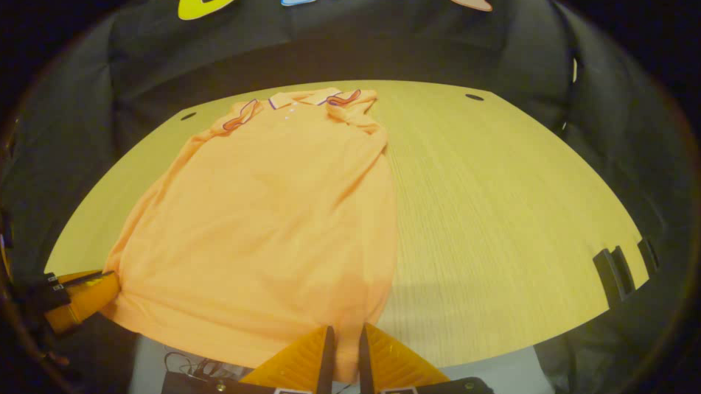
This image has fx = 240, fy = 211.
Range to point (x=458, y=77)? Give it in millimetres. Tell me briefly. Roughly 633mm.
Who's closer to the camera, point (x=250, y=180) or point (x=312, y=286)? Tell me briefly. Point (x=312, y=286), by the look of it.
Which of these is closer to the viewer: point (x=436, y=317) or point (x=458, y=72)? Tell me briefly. The nearer one is point (x=436, y=317).
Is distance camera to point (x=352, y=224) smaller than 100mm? no
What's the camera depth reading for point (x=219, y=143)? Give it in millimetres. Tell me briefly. Estimated at 356mm.
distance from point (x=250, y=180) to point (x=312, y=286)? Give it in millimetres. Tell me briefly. Somewhere around 172mm.
